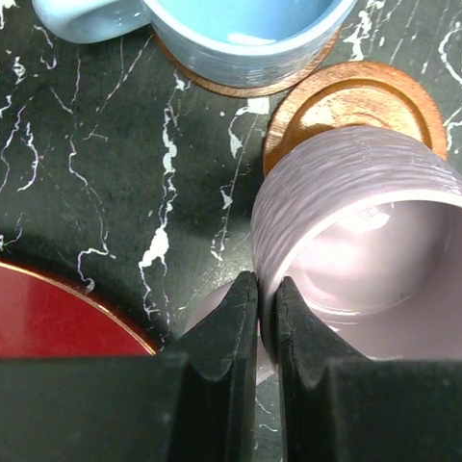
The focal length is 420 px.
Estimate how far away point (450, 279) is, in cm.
18.0
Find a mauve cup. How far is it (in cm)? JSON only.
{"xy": [409, 264], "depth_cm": 19.4}
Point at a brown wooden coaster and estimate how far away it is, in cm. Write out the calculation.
Location: (361, 91)
Opposite edges: (271, 121), (436, 106)
Apparent span = √((436 - 271)² + (121 - 106)²) = 166 px
Physical span ≈ 9.6 cm
Depth = focal length · physical span / apparent span = 420 · 9.6 / 166 = 24.3 cm
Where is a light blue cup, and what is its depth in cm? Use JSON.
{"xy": [225, 52], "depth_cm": 14.8}
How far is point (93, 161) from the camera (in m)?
0.24
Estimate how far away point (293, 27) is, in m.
0.23
